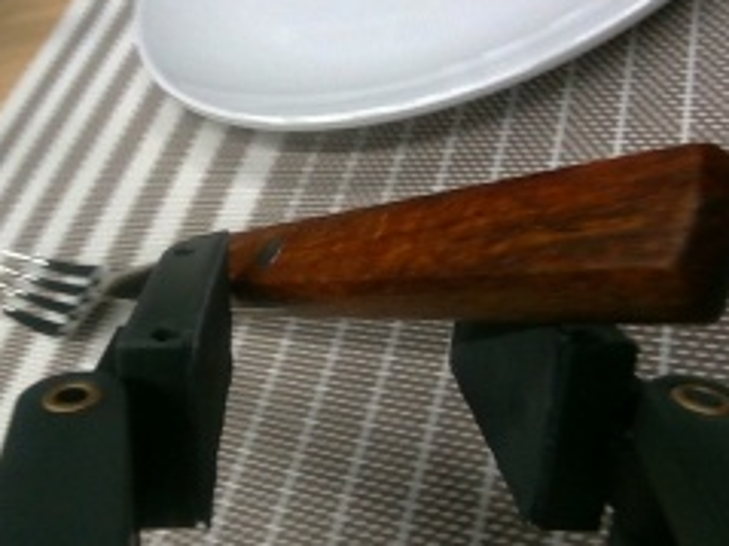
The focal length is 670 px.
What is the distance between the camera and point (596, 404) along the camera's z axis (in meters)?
0.076

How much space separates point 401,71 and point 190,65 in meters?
0.072

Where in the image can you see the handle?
(489,239)

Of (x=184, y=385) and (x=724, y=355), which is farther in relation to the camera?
(x=724, y=355)

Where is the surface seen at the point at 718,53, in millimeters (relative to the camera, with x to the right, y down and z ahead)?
(79, -50, 159)

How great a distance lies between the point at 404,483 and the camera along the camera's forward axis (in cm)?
12.9

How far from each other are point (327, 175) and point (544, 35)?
0.204 feet

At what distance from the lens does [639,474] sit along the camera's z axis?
2.94 inches

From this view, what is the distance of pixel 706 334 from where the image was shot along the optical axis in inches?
5.01

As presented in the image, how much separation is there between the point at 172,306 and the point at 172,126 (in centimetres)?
14.9

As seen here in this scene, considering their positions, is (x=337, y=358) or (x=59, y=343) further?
(x=59, y=343)

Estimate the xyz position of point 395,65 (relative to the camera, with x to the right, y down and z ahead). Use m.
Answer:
(0.008, -0.057, 0.183)

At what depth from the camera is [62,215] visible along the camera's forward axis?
0.209 metres

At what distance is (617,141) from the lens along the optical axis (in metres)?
0.155

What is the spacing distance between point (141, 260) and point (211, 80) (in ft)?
0.192

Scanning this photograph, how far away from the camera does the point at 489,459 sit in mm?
127

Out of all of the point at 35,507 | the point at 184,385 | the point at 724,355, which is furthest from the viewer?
the point at 724,355

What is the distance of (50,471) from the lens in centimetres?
5.6
